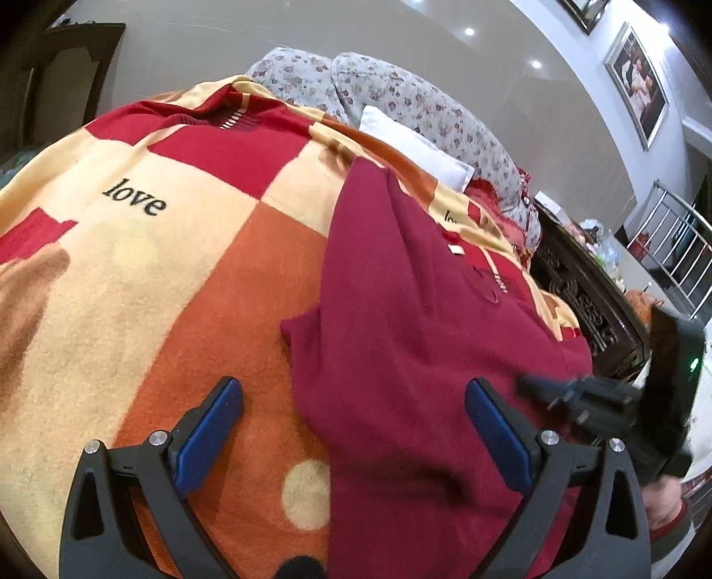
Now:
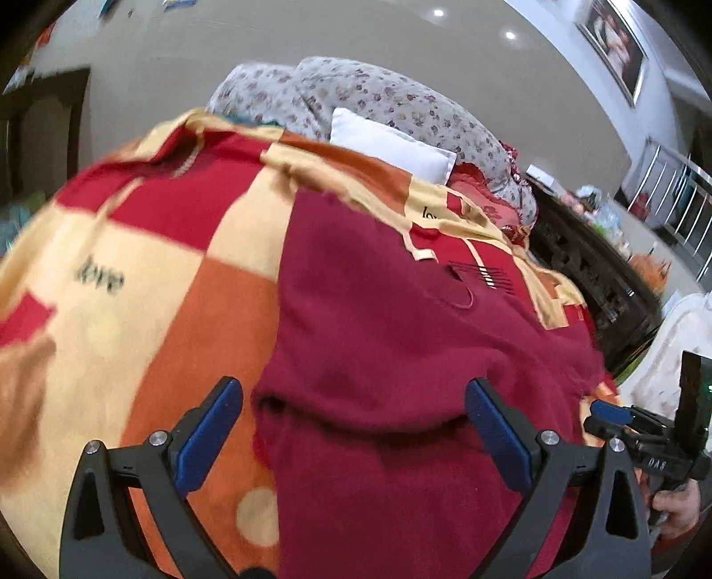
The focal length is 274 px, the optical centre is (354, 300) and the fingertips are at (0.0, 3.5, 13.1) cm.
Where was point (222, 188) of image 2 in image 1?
[275, 147]
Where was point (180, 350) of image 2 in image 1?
[227, 287]
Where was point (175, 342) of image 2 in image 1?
[221, 279]
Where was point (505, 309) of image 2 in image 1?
[522, 313]
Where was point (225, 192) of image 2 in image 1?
[279, 151]
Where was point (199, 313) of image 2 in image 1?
[250, 254]
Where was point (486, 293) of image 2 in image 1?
[504, 297]
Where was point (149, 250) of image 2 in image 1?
[196, 185]
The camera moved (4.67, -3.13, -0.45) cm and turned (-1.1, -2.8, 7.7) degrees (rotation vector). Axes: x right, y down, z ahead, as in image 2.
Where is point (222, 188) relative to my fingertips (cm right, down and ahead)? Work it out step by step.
Match in image 1: (275, 147)
Lens distortion: too large to triangulate
Depth by eye ≈ 24.2 cm
Right of the camera ≈ -13.6 cm
Down from the camera ≈ -11.5 cm
Offset = (right, down, depth) - fingertips = (-13.6, -11.5, 24.2) - (0.0, 3.5, 13.1) = (-13.6, -15.0, 11.1) cm
Between the fingers? no
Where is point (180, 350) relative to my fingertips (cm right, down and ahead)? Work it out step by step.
Match in image 1: (227, 287)
Lens distortion: too large to triangulate
Depth by eye ≈ 14.3 cm
Right of the camera ≈ -10.8 cm
Down from the camera ≈ 3.1 cm
Offset = (right, down, depth) - fingertips = (-10.8, 3.1, 14.3) - (0.0, 3.5, 13.1) = (-10.8, -0.4, 1.2) cm
Between the fingers? no
